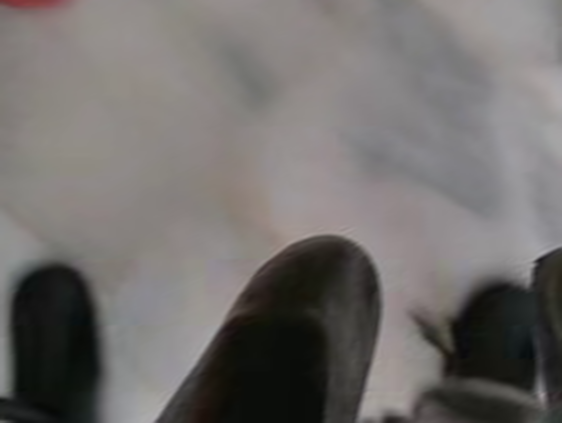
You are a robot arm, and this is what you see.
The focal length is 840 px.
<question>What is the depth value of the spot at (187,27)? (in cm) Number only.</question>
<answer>67.2</answer>
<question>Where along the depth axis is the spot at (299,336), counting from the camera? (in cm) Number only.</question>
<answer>7.1</answer>
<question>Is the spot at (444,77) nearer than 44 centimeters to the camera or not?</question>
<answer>no</answer>
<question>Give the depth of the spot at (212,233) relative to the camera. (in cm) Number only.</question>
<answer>66.7</answer>
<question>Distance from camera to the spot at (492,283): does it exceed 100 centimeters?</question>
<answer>no</answer>
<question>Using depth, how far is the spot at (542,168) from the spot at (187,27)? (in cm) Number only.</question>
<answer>30.0</answer>
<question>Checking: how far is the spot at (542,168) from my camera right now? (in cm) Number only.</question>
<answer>61.2</answer>
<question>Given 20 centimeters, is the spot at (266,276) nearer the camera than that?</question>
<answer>yes</answer>
